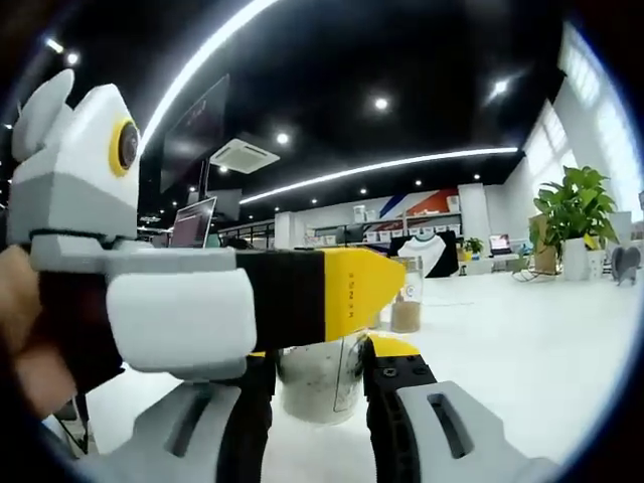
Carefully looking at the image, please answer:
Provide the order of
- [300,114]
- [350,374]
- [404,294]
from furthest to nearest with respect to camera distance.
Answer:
1. [300,114]
2. [404,294]
3. [350,374]

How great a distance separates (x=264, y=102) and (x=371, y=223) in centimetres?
402.1

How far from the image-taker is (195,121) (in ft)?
2.237

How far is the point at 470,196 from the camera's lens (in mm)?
4017

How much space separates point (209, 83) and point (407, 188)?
5000mm

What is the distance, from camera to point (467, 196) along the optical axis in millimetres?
4058

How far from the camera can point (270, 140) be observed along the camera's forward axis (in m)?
3.160

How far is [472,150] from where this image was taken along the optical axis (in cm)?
277.1

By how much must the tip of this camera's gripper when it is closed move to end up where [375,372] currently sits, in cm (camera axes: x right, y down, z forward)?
(1.2, -0.2, -5.5)

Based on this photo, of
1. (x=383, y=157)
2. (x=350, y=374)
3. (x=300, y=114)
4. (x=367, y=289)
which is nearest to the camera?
(x=367, y=289)

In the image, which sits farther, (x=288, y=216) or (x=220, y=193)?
(x=288, y=216)

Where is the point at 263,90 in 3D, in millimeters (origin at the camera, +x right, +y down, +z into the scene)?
(-678, -1820, 2018)

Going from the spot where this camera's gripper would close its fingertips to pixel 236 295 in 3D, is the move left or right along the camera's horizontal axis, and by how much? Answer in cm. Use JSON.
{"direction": "left", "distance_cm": 2.9}

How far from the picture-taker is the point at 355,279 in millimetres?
61

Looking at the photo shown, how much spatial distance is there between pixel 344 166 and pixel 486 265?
3396 millimetres

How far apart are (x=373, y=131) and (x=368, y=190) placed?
2483 mm

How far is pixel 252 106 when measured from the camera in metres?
2.273

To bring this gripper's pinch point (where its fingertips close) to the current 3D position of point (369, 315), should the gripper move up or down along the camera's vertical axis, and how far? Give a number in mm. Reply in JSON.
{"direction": "up", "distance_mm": 30}

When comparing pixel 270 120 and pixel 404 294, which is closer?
pixel 404 294

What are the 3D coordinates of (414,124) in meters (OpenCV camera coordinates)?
(1.501, -1.862, 2.768)

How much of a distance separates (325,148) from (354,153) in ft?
1.931

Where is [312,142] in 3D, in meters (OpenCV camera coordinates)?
(-0.121, -1.689, 3.354)

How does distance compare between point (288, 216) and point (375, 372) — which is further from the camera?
point (288, 216)

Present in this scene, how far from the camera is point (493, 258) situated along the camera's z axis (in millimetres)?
2127

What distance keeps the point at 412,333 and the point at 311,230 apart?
5.655 meters

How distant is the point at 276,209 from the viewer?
5.819 metres

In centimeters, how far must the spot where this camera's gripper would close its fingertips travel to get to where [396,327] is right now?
22.4
